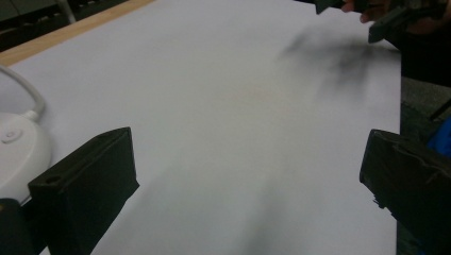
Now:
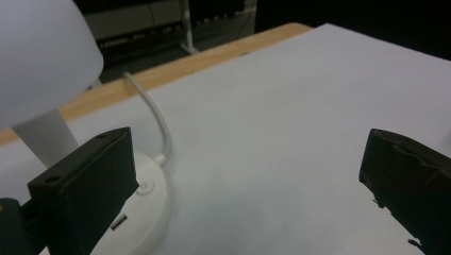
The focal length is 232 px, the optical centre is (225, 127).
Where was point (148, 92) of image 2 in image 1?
[10, 67]
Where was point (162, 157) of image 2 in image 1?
[32, 113]
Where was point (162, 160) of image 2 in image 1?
[32, 115]
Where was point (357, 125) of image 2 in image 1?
[219, 56]
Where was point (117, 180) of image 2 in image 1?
on the gripper
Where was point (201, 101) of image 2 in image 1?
[74, 64]
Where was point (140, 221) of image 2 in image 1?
[10, 161]
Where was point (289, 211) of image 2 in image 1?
[163, 126]
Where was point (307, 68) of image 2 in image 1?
[178, 21]
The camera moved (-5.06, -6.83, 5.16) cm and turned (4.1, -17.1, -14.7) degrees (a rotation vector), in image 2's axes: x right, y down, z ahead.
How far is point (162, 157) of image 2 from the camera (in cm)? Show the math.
Match in image 1: (32, 113)
Lens distortion: small
With the camera's turn undone = (32, 113) rotated by (-4.1, 17.1, 14.7) degrees = (134, 98)
Disparity in y = 98 - 157 = -59 px
Pixels from centre = 98 - 127 = -29 px
Depth = (focal length * move down - pixels from centre * move ahead) / disparity = (232 * (-6.83) - (-29) * 5.16) / (-59) = (-1584.56 - (-149.64)) / (-59) = -1434.92 / (-59) = 24.3 cm
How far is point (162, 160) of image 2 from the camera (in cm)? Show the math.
Match in image 1: (32, 115)
Lens distortion: small
With the camera's turn undone = (32, 115) rotated by (-4.1, 17.1, 14.7) degrees = (134, 100)
Disparity in y = 100 - 160 = -60 px
Pixels from centre = 100 - 127 = -27 px
Depth = (focal length * move down - pixels from centre * move ahead) / disparity = (232 * (-6.83) - (-27) * 5.16) / (-60) = (-1584.56 - (-139.32)) / (-60) = -1445.24 / (-60) = 24.1 cm
